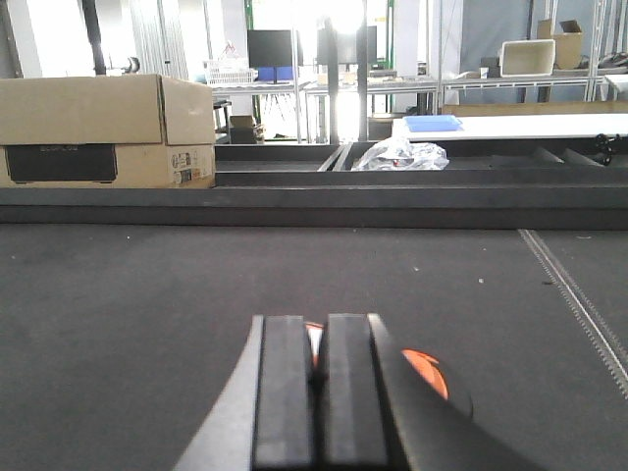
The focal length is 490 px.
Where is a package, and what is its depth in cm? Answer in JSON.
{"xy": [391, 154], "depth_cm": 162.7}
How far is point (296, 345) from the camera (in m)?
0.101
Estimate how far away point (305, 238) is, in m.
0.884
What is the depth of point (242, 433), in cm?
8.1
